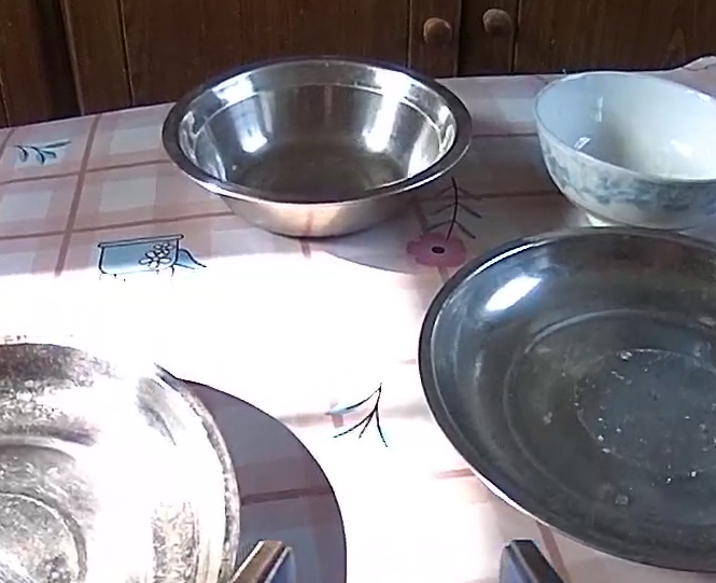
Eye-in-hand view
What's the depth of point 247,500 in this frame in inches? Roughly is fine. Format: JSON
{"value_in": 12}
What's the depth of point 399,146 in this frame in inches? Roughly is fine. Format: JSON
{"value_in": 19}
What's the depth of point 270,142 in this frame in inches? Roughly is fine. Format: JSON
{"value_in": 19}
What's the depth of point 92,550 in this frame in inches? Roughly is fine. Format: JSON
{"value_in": 11}
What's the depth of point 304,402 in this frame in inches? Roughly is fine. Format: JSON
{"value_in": 13}
